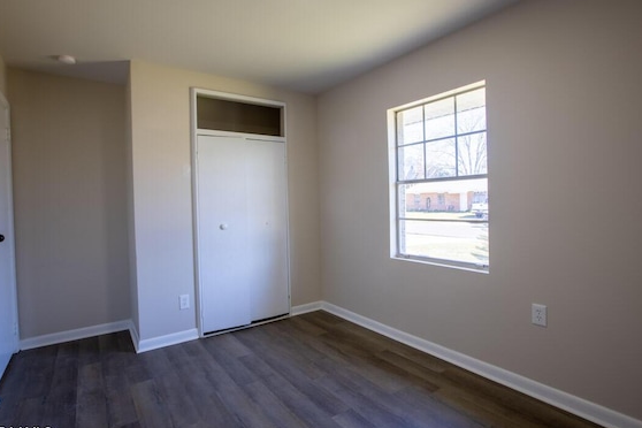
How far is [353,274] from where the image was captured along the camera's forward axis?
358 cm

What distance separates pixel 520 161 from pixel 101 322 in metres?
3.86

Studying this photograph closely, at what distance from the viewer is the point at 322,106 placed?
3918 millimetres

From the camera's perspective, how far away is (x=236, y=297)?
11.4 ft

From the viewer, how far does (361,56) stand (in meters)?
2.93

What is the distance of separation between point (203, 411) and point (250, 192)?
2.02m

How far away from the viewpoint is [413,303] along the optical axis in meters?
2.94

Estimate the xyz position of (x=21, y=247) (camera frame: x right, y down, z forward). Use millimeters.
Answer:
(-2631, 296, 3035)

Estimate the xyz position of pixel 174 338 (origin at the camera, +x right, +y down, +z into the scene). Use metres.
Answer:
(-1.31, 1.11, 3.12)

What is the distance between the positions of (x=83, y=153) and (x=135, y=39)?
4.53 feet

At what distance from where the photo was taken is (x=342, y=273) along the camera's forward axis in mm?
3739

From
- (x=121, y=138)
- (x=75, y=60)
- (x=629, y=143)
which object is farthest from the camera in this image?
(x=121, y=138)

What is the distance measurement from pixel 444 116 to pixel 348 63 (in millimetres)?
992

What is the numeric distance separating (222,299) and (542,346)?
2.61 metres

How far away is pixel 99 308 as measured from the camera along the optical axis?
3393 millimetres

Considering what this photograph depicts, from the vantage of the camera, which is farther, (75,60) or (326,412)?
(75,60)

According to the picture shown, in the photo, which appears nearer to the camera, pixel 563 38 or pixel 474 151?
pixel 563 38

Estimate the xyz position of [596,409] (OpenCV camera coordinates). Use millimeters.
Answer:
(1487, 1052, 1913)

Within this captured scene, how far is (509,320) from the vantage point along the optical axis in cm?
229

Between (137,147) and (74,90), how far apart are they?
101 cm

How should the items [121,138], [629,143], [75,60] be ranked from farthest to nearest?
[121,138] → [75,60] → [629,143]

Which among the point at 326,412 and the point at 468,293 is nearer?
the point at 326,412

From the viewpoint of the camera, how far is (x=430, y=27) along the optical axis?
2.42m
